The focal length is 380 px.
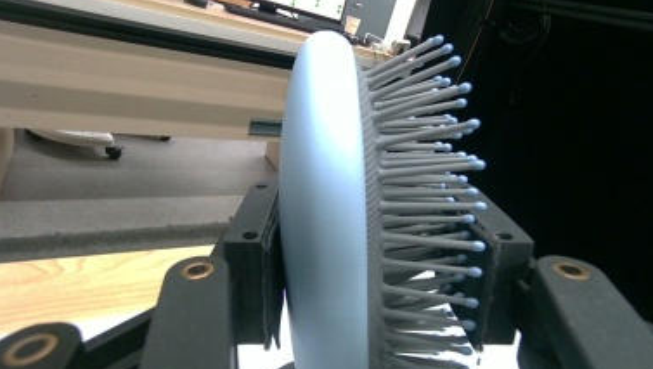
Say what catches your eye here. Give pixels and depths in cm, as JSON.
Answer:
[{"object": "desk", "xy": [111, 73], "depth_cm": 110.4}, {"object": "brush", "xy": [328, 212], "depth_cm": 7.3}]

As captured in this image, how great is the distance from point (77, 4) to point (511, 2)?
4.096 ft

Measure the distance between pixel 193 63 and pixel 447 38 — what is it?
83.7 centimetres

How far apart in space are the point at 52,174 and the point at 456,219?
173.5 centimetres

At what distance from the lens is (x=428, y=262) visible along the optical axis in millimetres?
86

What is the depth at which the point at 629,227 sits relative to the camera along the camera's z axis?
40.09 inches

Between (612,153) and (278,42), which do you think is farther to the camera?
(278,42)

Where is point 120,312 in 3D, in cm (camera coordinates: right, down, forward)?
(-15.9, 9.9, 28.7)

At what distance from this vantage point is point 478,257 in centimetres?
8.4

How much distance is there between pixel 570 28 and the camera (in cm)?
114.0

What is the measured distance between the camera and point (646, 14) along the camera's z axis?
0.934 m

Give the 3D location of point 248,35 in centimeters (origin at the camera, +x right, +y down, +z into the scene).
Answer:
(-25.0, -47.7, 120.0)

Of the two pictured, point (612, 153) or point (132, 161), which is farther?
point (132, 161)

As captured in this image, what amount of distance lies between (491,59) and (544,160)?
14.96 inches

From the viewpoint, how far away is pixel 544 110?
1225 millimetres

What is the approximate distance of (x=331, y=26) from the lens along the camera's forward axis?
5.229ft

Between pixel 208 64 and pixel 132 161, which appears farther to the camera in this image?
pixel 132 161

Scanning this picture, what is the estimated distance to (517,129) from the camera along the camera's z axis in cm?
131.8
